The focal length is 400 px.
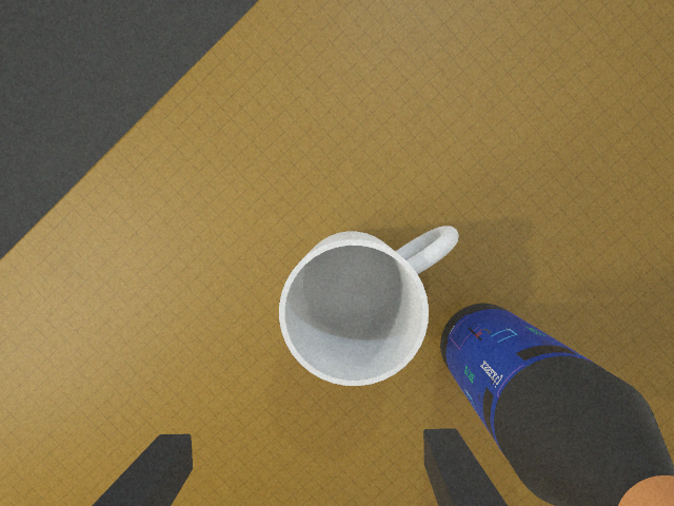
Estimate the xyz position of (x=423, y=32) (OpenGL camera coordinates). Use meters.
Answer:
(0.062, 0.157, -0.280)

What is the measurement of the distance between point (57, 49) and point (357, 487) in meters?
1.340

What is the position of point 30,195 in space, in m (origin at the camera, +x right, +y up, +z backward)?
(-0.883, 0.165, -1.137)

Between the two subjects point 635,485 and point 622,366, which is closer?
point 635,485

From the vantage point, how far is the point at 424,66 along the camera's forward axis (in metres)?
0.283

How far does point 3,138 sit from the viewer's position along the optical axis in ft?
3.683

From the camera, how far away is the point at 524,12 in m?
0.277

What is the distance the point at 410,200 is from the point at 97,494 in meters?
0.345

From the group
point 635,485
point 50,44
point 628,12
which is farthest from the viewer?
point 50,44

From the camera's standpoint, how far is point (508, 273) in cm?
29.6

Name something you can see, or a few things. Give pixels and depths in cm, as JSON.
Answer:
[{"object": "bottle", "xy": [557, 413], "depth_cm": 16.0}, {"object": "mug", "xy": [359, 305], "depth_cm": 29.7}]

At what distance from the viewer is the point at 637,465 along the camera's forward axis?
136mm

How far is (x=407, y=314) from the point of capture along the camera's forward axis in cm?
25.1

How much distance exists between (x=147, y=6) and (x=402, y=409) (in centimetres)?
124.0

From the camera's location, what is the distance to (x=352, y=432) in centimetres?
31.2

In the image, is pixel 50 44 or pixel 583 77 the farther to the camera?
pixel 50 44

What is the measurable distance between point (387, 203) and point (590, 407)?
0.179 metres

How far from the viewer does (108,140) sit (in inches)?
43.92
